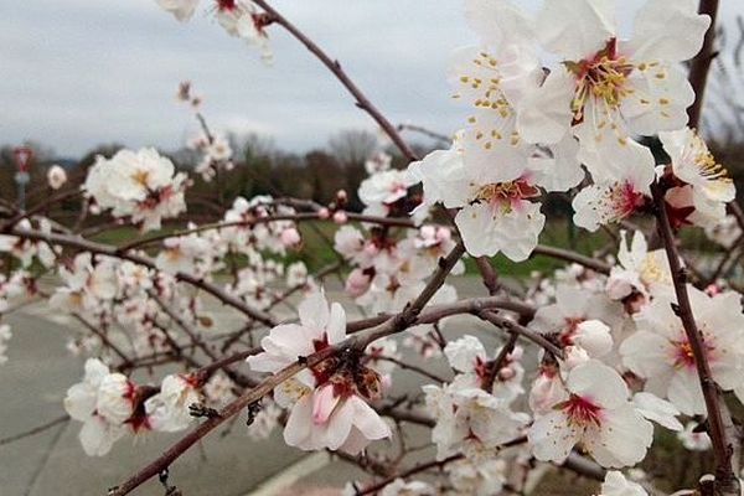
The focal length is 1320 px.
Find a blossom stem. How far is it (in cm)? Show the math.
Position in the image: (148, 264)
Edge pixels: (16, 227), (277, 321)
Size in pixels = √((277 - 16)² + (321 - 227)²) = 277 px
True size ≈ 12.6 cm
Distance from the camera = focal length × true size / size in pixels = 1320 × 12.6 / 277 = 60.0 cm
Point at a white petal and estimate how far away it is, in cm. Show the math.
Position in the image: (547, 109)
Edge pixels: (531, 141), (567, 71)
Size in pixels = √((567 - 531)² + (141 - 71)²) = 79 px
True size ≈ 1.9 cm
Distance from the camera = focal length × true size / size in pixels = 1320 × 1.9 / 79 = 31.7 cm
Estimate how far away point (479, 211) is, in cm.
35.8
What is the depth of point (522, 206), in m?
0.360
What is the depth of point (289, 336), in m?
0.354
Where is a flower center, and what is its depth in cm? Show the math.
Position in the image: (600, 79)
Edge pixels: (573, 113), (619, 56)
Size in pixels = √((619 - 573)² + (113 - 56)²) = 73 px
True size ≈ 1.8 cm
Distance from the camera = focal length × true size / size in pixels = 1320 × 1.8 / 73 = 32.5 cm
